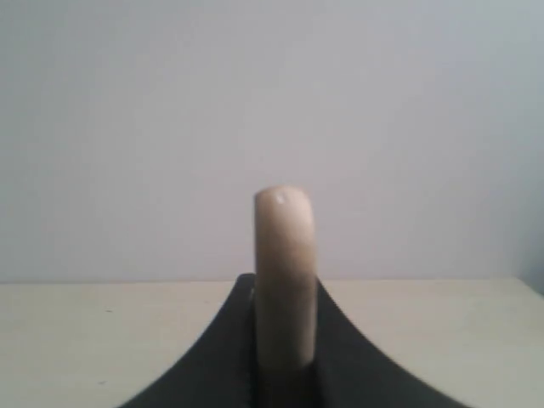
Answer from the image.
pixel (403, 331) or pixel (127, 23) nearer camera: Pixel (127, 23)
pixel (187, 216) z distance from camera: 53.2 centimetres
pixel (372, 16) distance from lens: 48.2 centimetres
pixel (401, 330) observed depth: 52.5 centimetres
